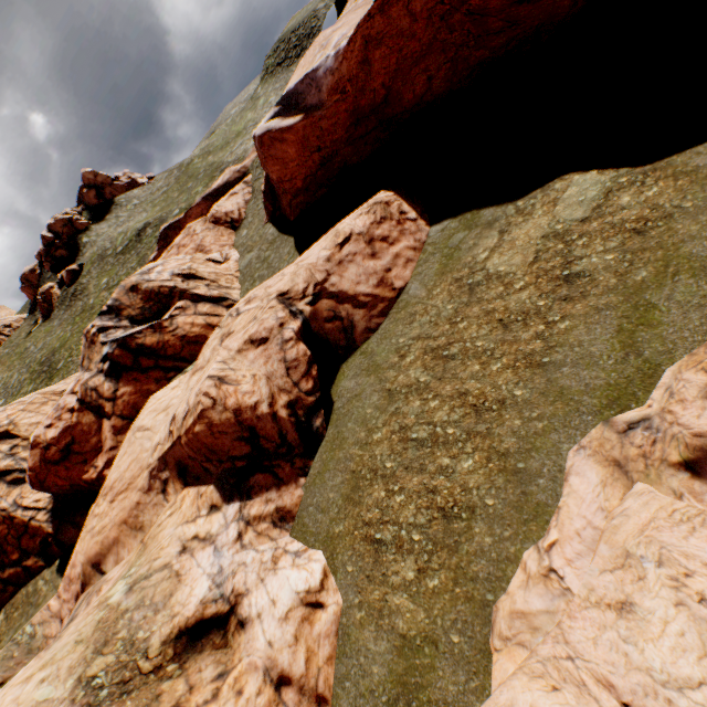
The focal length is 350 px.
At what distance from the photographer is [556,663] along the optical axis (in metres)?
5.59

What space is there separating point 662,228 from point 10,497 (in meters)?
34.2

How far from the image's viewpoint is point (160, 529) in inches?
488

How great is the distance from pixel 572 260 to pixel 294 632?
13117 millimetres

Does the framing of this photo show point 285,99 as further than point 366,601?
Yes

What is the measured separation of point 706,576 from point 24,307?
334 ft

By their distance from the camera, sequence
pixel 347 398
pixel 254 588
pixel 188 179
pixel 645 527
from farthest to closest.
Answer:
1. pixel 188 179
2. pixel 347 398
3. pixel 254 588
4. pixel 645 527

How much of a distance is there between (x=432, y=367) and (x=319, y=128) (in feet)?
53.2

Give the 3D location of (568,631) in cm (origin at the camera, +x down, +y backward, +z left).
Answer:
(457, -582, -354)

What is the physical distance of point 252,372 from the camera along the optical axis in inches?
523

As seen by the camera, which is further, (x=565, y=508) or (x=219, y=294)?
(x=219, y=294)

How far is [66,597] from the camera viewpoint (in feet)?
54.3

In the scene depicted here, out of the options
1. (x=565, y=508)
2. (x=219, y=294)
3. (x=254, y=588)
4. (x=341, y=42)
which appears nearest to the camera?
(x=565, y=508)

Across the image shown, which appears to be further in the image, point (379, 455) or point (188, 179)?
point (188, 179)

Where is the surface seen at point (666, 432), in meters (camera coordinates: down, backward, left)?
(1.40, -6.26, -5.55)

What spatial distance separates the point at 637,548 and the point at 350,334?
10897 mm

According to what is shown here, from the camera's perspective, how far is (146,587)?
1027 centimetres

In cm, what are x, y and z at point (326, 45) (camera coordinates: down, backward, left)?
(-1635, -1878, 144)

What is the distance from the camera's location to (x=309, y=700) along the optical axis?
8.50 meters

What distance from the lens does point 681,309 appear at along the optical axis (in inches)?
331

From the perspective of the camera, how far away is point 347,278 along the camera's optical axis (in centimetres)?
1511

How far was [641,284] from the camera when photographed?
923cm

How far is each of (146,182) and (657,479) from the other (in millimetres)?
81078
